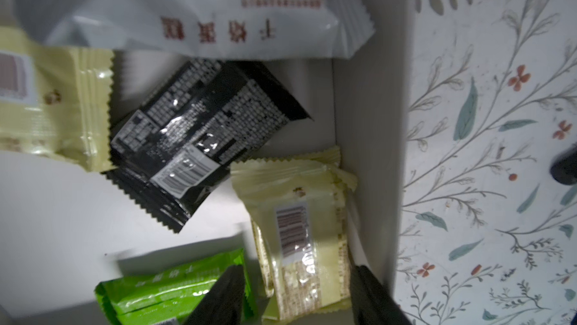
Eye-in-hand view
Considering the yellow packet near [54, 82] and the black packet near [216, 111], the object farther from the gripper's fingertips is the yellow packet.
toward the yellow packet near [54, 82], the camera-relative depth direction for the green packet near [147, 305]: closer
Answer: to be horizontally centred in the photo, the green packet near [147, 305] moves right.
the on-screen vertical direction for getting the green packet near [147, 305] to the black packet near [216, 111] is up
